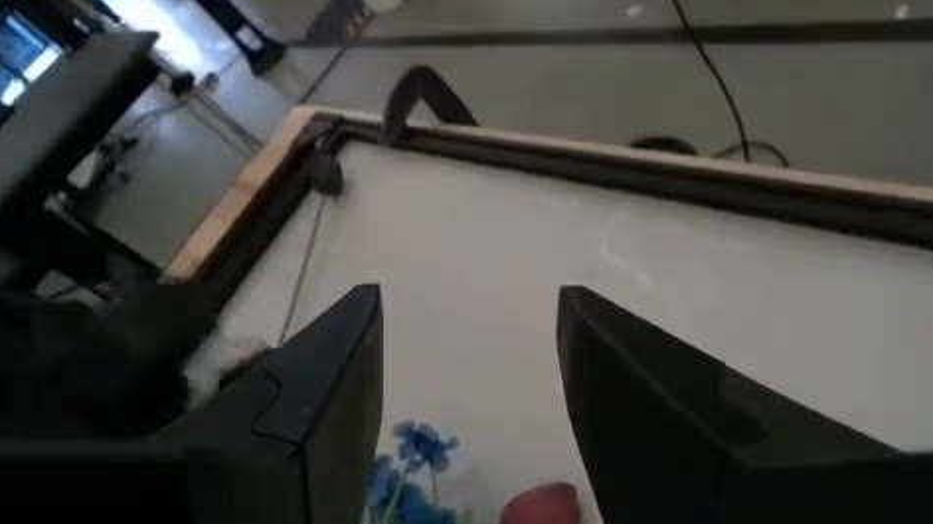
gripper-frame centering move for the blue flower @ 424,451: 0.005 m to the left and 0.239 m down.
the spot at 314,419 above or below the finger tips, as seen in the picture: Below.
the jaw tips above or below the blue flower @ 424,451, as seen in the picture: Above.
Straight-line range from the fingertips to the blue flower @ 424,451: 0.334 m.
